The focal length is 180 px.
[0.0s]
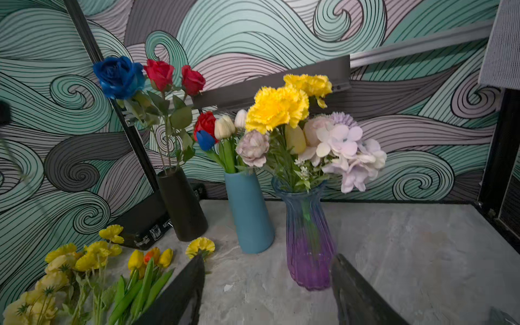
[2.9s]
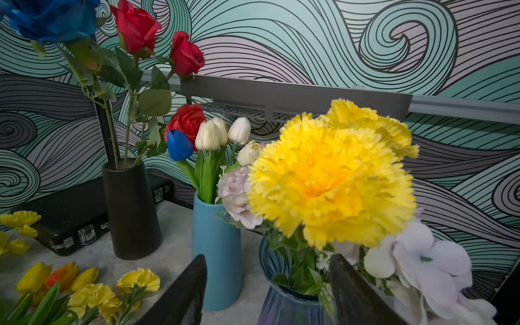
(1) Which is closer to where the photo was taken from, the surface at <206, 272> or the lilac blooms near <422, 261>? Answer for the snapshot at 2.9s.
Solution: Looks like the surface at <206, 272>.
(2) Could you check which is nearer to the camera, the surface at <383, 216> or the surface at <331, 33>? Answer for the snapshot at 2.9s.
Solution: It's the surface at <383, 216>.
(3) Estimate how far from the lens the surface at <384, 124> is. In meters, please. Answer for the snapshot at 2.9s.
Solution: I'd estimate 0.127 m.
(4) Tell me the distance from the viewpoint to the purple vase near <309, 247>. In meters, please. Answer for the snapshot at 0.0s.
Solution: 0.337 m or so.
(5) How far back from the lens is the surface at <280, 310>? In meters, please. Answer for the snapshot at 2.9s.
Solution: Approximately 0.215 m.
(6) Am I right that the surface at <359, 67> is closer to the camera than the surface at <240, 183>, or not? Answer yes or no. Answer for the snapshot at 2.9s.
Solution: No.
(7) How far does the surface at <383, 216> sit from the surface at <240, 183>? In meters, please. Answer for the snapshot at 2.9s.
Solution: Around 0.134 m.
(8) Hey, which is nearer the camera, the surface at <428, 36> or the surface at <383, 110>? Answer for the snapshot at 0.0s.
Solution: The surface at <428, 36> is nearer the lens.
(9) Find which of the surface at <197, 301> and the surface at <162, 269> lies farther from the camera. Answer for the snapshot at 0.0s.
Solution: It would be the surface at <162, 269>.
